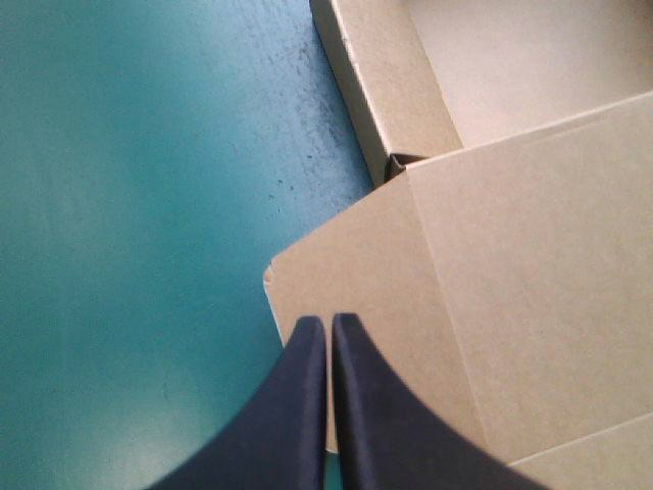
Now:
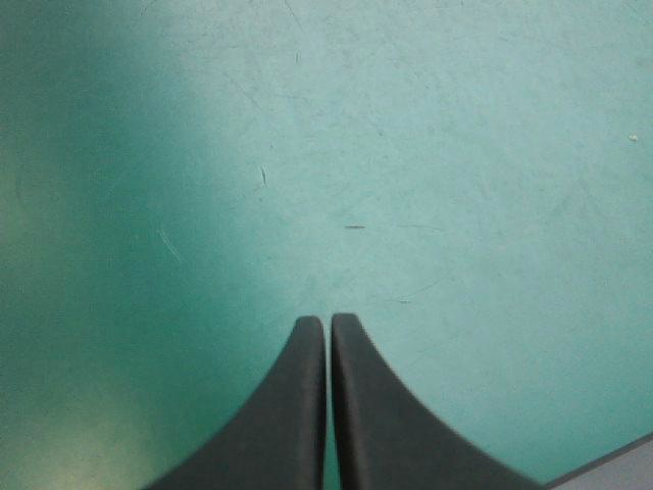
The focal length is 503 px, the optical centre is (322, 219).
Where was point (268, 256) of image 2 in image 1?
hidden
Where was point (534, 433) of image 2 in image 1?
out of view
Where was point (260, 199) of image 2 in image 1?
hidden
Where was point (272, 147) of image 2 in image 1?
hidden
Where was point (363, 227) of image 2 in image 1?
hidden
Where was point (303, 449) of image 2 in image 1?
on the gripper
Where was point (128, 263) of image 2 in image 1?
hidden
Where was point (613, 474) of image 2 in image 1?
out of view
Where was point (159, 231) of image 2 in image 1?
hidden
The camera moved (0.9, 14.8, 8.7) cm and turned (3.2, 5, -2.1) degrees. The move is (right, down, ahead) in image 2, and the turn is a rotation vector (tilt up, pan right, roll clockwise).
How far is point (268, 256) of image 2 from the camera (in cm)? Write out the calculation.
Match in image 1: hidden, so can't triangulate
Estimated depth: about 23.2 cm
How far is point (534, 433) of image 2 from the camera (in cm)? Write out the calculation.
Match in image 1: out of view, so can't triangulate
Estimated depth: about 20.9 cm
